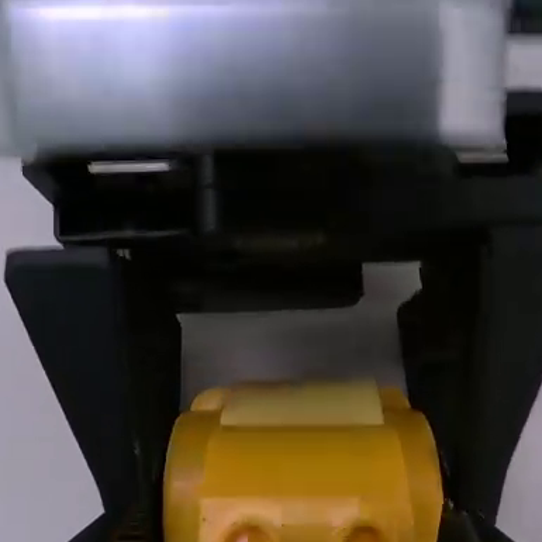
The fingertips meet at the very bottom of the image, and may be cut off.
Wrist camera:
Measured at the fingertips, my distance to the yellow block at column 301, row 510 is 0.007 m.
